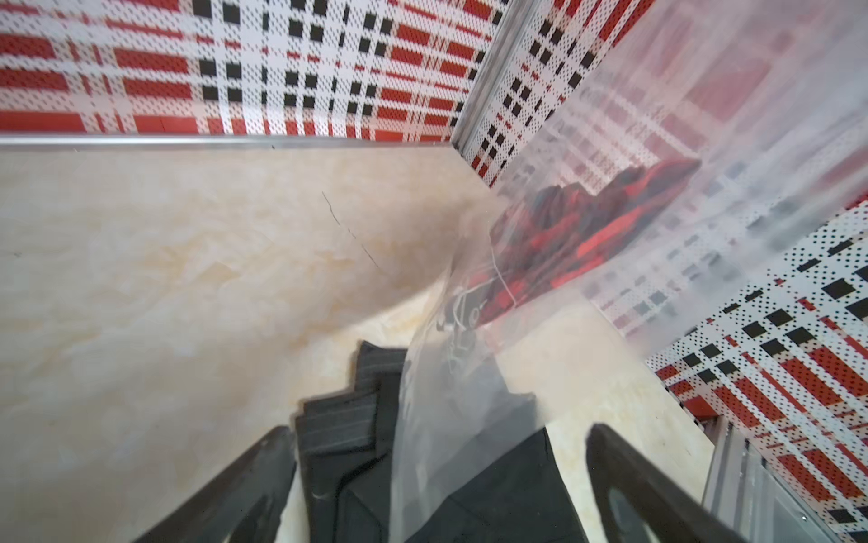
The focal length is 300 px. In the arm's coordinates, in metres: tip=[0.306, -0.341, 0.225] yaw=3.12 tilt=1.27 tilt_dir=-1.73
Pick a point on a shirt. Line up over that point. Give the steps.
Shirt: at (348, 450)
Going straight down, the gripper lands at: (331, 525)
Offset right in the picture ≈ 0.003 m
Offset up in the picture ≈ 0.048 m
Picture right, in the arm's axes = (cos(yaw), sin(yaw)) = (cos(3.12), sin(3.12)) = (-1.000, 0.022)
Picture up, in the arm's axes = (-sin(yaw), cos(yaw)) = (-0.022, -1.000)
Move = offset right · picture right + offset up · picture up = 0.003 · (-1.000, 0.022) + 0.048 · (-0.022, -1.000) = (-0.004, -0.048) m
Goal = tip + move = (0.306, -0.341) + (-0.004, -0.048) = (0.302, -0.389) m
Distance to move = √((-0.004)² + (-0.048)²) = 0.048 m
Lined up before the move (within 0.02 m)? 0.048 ≥ 0.02, so no
